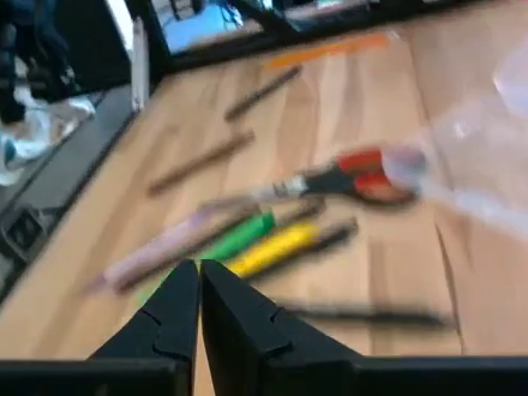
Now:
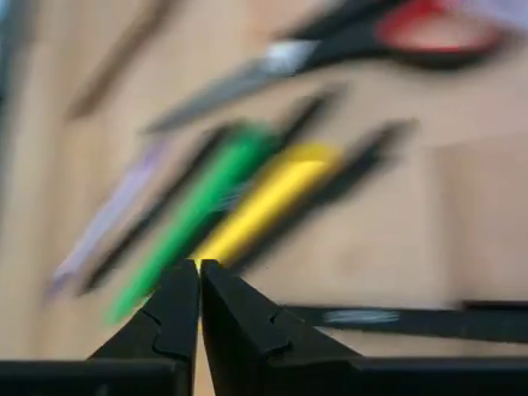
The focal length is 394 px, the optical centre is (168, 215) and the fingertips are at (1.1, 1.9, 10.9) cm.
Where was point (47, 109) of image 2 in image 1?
[125, 185]
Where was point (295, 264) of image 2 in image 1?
[280, 285]
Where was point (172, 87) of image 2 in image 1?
[216, 189]
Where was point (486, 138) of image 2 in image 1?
[398, 241]
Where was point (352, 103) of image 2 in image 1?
[326, 214]
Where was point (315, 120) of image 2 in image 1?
[304, 218]
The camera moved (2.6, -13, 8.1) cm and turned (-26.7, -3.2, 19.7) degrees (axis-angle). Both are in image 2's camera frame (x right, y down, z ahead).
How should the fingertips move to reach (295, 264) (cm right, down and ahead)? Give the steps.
Same point in image 1: (280, 285)
Lens distortion: small
Corrected for the turn = (280, 285) rotated by (26.7, 3.2, -19.7) degrees = (296, 50)
Parallax in y = 50 - 264 = -214 px
Pixels from centre = 50 - 215 = -165 px
Depth = (focal length · move down - pixels from centre · move ahead) / parallax = (394 · (-13) - (-165) · 8.1) / (-214) = (-5122 - (-1336.5)) / (-214) = -3785.5 / (-214) = 17.7 cm
Right of the camera = (x - centre x) · depth / focal length = (295 - 168) · 17.7 / 394 = 5.7 cm
Down from the camera = (y - centre y) · depth / focal length = (264 - 215) · 17.7 / 394 = 2.2 cm
From the fingertips = (right, down, depth) - fingertips = (5.7, 2.2, 17.7) - (1.1, 1.9, 10.9) = (4.6, 0.3, 6.8) cm
Is that point where the fingertips would close? no
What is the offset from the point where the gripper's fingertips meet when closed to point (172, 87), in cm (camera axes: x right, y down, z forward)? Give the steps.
Same point in image 1: (216, 189)
Lens distortion: small
Corrected for the turn = (216, 189) rotated by (26.7, 3.2, -19.7) degrees = (199, -37)
Parallax in y = -37 - 87 = -124 px
Pixels from centre = -37 - 215 = -252 px
Depth = (focal length · move down - pixels from centre · move ahead) / parallax = (394 · (-13) - (-252) · 8.1) / (-124) = (-5122 - (-2041.2)) / (-124) = -3080.8 / (-124) = 24.8 cm
Right of the camera = (x - centre x) · depth / focal length = (172 - 168) · 24.8 / 394 = 0.3 cm
Down from the camera = (y - centre y) · depth / focal length = (87 - 215) · 24.8 / 394 = -8.1 cm
From the fingertips = (right, down, depth) - fingertips = (0.3, -8.1, 24.8) - (1.1, 1.9, 10.9) = (-0.8, -10.0, 13.9) cm
Is that point where the fingertips would close? no
